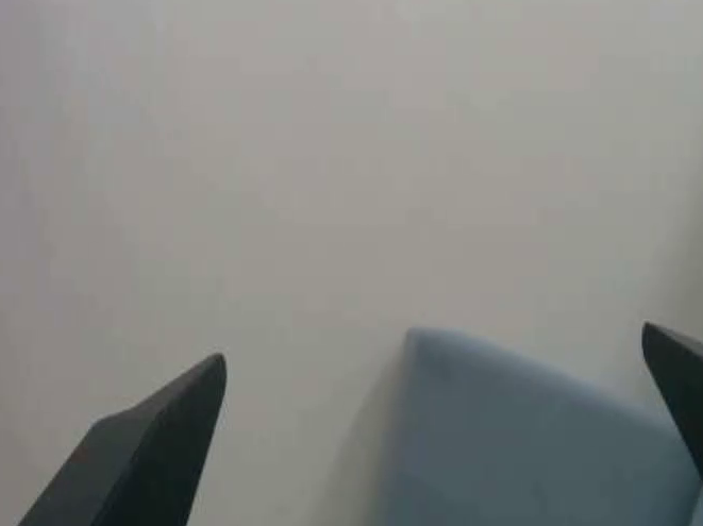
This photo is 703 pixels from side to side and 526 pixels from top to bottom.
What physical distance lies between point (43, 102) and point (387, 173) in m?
0.566

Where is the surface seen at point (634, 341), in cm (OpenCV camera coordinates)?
(54.4, 11.3, 95.8)

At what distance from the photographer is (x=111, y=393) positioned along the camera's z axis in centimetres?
88.3

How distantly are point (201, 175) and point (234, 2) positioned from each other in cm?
22.9

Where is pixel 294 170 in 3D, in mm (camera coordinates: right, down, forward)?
(-96, -119, 921)

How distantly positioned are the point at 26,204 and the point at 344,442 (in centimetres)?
59.2

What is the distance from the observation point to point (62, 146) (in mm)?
891

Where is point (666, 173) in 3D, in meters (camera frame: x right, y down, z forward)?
(0.615, -0.132, 0.977)

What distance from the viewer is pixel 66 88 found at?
2.935 ft

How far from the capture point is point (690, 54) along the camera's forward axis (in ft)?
3.240

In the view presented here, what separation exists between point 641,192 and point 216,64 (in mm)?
802

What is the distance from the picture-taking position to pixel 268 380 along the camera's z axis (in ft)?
2.972

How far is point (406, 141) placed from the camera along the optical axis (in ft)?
3.074

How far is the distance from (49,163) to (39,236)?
90 millimetres

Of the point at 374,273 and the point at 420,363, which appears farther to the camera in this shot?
the point at 374,273

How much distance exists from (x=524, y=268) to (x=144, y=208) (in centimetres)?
66.7

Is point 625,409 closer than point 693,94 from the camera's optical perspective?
Yes

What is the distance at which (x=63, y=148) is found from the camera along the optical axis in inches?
35.06

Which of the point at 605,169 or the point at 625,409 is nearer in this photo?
the point at 625,409

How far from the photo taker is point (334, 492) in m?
0.911

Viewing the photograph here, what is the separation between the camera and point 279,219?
0.916 meters
